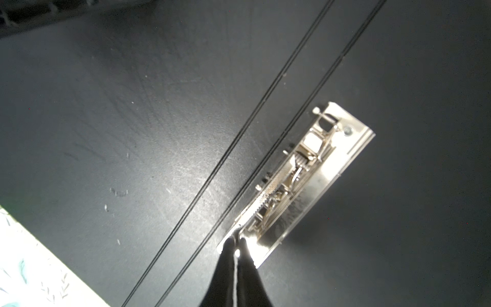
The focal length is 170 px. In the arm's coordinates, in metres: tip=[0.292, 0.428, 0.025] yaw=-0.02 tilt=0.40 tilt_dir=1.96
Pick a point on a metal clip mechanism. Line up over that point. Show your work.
Metal clip mechanism: at (338, 135)
Where the gripper would land: (238, 233)
Error right in the picture ≈ 0.054 m
Error up in the picture ≈ 0.057 m
Picture right, in the arm's axes = (cos(yaw), sin(yaw)) = (cos(-0.02), sin(-0.02)) = (1.000, -0.020)
Picture up, in the arm's axes = (-sin(yaw), cos(yaw)) = (0.020, 1.000)
Move = error right * picture right + error up * picture up = 0.054 * (1.000, -0.020) + 0.057 * (0.020, 1.000) = (0.055, 0.056) m
New position = tip + move = (0.292, 0.428) + (0.055, 0.056) = (0.347, 0.484) m
Distance to move = sqrt(0.055^2 + 0.056^2) = 0.078 m
Lined up before the move (within 0.02 m)? 0.078 >= 0.02, so no
